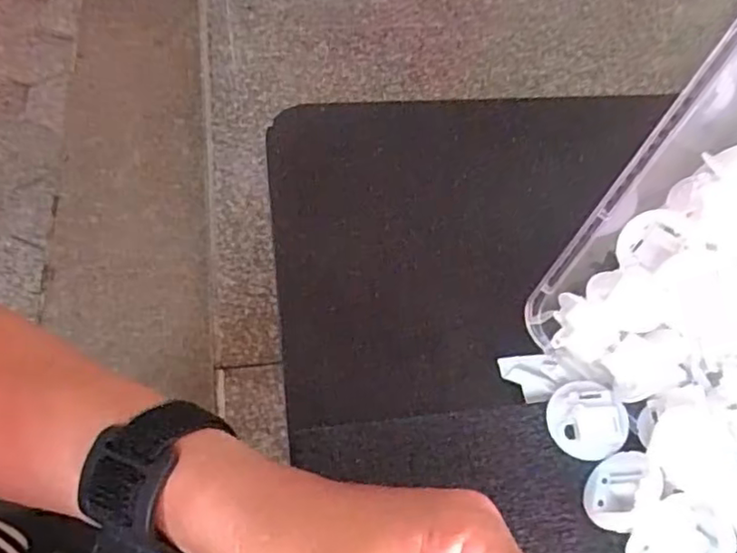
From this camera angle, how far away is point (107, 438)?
23.0cm

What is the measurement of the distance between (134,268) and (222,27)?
744mm

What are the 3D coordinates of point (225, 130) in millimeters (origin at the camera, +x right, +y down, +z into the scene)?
(-314, -321, 1379)

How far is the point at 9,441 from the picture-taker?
24.8 centimetres

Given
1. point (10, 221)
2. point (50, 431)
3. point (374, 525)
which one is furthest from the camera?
point (10, 221)

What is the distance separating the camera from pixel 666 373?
27.4 centimetres

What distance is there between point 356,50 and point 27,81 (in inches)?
30.05

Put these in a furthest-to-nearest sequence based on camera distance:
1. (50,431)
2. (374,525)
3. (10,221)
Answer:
(10,221)
(50,431)
(374,525)

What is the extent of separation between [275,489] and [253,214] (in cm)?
107.6

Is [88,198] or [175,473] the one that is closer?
[175,473]

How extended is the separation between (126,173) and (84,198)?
93mm

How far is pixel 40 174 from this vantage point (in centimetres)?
122.5

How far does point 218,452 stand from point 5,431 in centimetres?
9.5

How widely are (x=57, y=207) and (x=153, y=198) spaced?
0.181m

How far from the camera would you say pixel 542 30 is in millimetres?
1616

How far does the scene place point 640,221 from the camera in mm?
278

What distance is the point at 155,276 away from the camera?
1162 mm

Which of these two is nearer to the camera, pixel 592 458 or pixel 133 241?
pixel 592 458

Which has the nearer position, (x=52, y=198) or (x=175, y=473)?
(x=175, y=473)

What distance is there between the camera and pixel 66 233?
1193mm

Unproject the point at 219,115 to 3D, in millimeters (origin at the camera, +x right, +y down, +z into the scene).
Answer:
(-330, -356, 1393)

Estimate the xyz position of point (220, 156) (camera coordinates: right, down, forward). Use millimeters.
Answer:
(-317, -257, 1347)

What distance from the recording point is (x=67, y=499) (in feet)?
0.819
